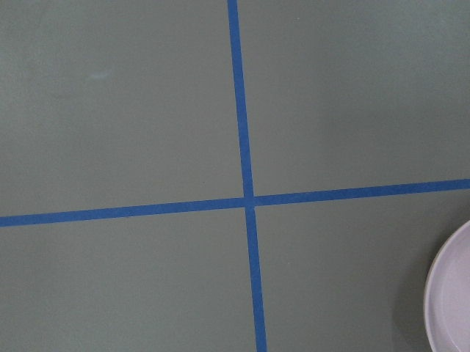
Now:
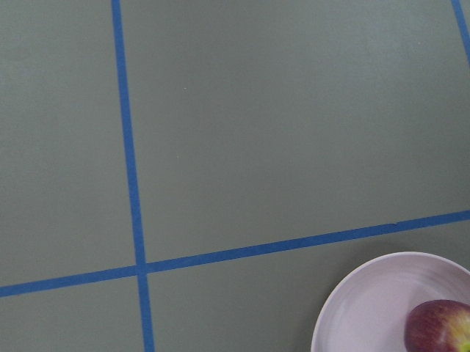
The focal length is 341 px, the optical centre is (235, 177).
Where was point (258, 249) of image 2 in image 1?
[367, 192]
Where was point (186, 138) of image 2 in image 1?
[299, 73]
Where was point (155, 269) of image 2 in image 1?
[262, 203]
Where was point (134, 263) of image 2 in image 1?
[242, 195]
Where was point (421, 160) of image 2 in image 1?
out of view
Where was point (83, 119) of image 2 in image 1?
[195, 46]
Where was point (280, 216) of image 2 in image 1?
[393, 160]
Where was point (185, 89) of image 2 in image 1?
[301, 20]
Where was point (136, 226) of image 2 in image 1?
[245, 159]
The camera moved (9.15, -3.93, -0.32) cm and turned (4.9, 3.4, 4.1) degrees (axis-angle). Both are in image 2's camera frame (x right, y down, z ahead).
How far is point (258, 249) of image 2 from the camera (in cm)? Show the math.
In image 1: (367, 192)
Lens distortion: small
With the camera's turn undone = (367, 192) rotated by (-4.9, -3.4, -4.1) degrees = (347, 212)
Parallax in x = 347 − 258 = 89 px
Pixels from centre = 347 − 235 = 112 px
Depth = (focal length × move right − pixels from centre × move ahead) ÷ parallax = (341 × 9.15 − 112 × (-0.32)) ÷ 89 = (3120.15 − (-35.84)) ÷ 89 = 3155.99 ÷ 89 = 35.5 cm
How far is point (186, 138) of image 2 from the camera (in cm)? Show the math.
In image 1: (299, 73)
Lens distortion: small
With the camera's turn undone = (299, 73) rotated by (-4.9, -3.4, -4.1) degrees = (271, 101)
Parallax in x = 271 − 186 = 85 px
Pixels from centre = 271 − 235 = 36 px
Depth = (focal length × move right − pixels from centre × move ahead) ÷ parallax = (341 × 9.15 − 36 × (-0.32)) ÷ 85 = (3120.15 − (-11.52)) ÷ 85 = 3131.67 ÷ 85 = 36.8 cm
